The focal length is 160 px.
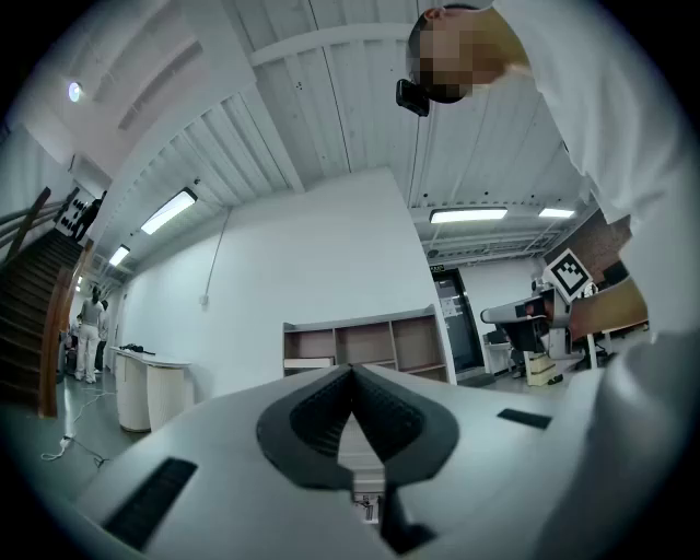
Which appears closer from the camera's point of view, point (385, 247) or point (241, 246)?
point (385, 247)

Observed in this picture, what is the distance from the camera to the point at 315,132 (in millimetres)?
1236

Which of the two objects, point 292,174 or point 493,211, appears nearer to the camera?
point 292,174

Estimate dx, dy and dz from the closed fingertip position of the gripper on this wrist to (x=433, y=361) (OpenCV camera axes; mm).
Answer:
(471, 416, 729)

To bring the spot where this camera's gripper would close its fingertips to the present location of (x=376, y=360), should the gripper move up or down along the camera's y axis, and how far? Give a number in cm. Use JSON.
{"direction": "down", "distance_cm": 41.1}

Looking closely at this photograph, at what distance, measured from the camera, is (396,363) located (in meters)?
0.756

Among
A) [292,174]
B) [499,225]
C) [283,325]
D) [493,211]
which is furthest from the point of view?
[499,225]

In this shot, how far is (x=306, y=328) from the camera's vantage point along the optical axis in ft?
3.041

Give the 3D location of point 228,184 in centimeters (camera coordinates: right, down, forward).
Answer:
(-148.0, -116.4, 155.0)

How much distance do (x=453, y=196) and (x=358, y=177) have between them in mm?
1224

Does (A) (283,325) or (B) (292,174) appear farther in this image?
(B) (292,174)

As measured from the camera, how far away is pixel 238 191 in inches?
66.38

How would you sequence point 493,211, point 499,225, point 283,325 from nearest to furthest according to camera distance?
point 283,325 → point 493,211 → point 499,225

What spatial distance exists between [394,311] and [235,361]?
48.48 inches

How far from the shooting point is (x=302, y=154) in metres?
1.426

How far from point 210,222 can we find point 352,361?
261.3 centimetres

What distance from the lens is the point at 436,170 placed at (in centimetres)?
163.5

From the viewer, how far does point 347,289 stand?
1.110 meters

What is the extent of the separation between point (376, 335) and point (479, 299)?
3.274m

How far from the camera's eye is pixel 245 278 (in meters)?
1.324

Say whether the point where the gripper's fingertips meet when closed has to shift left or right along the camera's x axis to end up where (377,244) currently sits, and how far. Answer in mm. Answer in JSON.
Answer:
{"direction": "right", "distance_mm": 194}

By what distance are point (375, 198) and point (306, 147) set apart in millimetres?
893

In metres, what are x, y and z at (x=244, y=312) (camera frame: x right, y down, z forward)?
(-0.862, 0.258, 1.191)

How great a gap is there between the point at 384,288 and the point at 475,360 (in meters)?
3.047

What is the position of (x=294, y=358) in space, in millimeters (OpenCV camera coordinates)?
(-354, 492, 956)

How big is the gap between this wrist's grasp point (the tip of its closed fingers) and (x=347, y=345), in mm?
911

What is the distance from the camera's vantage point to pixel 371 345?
934mm
